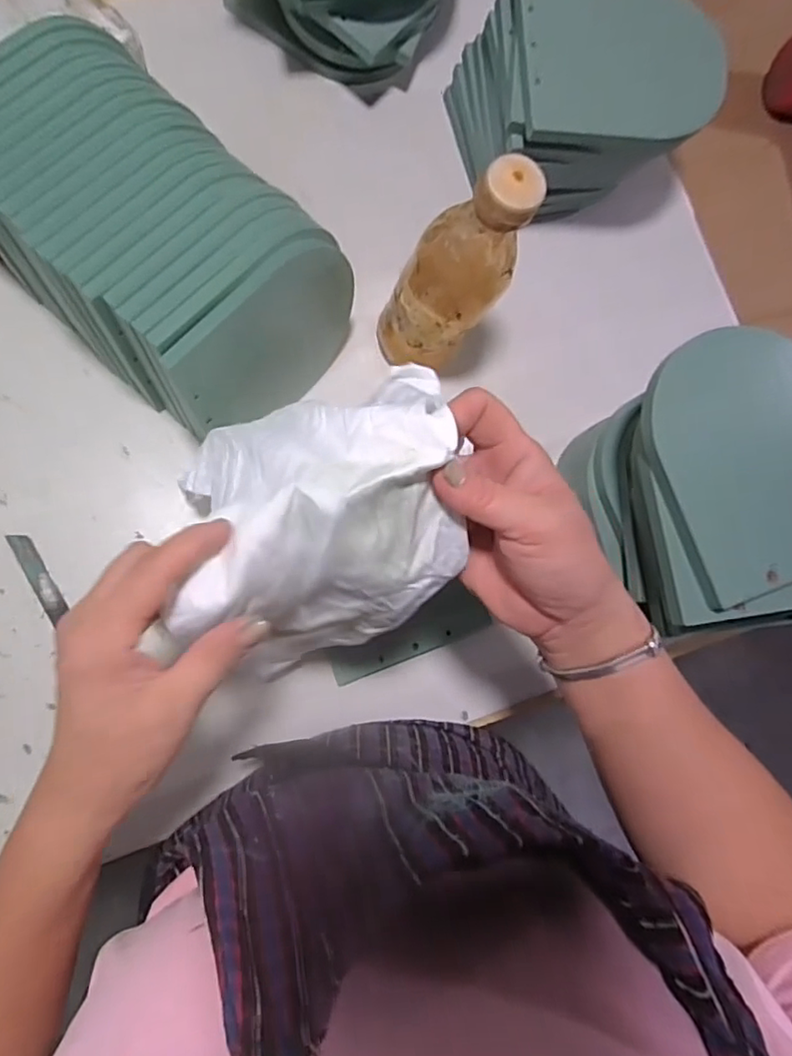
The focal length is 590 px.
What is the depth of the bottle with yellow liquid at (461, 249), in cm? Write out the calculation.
Endpoints: (535, 161), (390, 365)
Physical size ≈ 18.7 cm
Size in pixels = √((535 − 390)² + (365 − 161)²) = 250 px
Distance from the camera = focal length × physical size ÷ size in pixels = 590 × 18.7 ÷ 250 = 44.1 cm
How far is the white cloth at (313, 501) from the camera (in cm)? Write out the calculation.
Endpoints: (429, 370), (174, 645)
Physical size ≈ 21.0 cm
Size in pixels = √((429 − 174)² + (645 − 370)²) = 375 px
Distance from the camera = focal length × physical size ÷ size in pixels = 590 × 21.0 ÷ 375 = 33.0 cm
